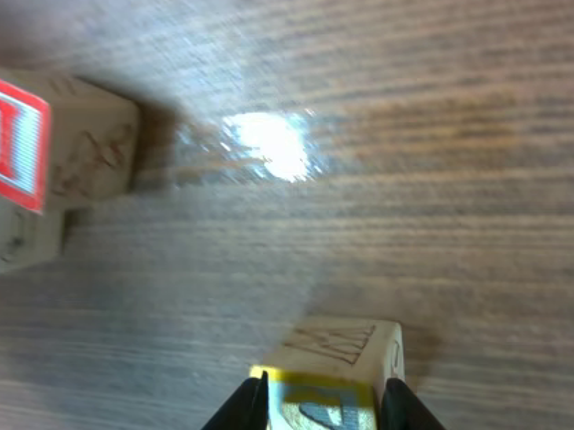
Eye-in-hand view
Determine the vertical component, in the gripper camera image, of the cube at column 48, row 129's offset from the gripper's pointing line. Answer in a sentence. I'd say 5.0 centimeters up.
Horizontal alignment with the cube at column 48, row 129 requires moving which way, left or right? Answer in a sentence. It's left for the cube at column 48, row 129.
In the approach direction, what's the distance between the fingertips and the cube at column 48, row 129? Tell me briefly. 3.4 centimeters ahead.
